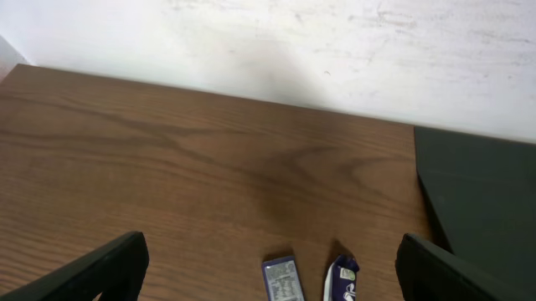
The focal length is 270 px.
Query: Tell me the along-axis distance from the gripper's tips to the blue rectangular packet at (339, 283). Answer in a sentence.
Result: Depth-wise, along the approach, the blue rectangular packet at (339, 283) lies in front of the fingers by 0.13 meters.
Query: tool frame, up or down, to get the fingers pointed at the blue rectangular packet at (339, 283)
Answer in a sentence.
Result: To aim directly at the blue rectangular packet at (339, 283), the end effector must shift, in its own frame, down.
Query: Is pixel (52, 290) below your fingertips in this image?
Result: Yes.
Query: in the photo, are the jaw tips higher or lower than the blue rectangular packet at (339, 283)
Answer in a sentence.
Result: The jaw tips are higher in the photo.
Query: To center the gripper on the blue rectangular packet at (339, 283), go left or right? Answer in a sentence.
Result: Relative to my fingers, the blue rectangular packet at (339, 283) is on my right.
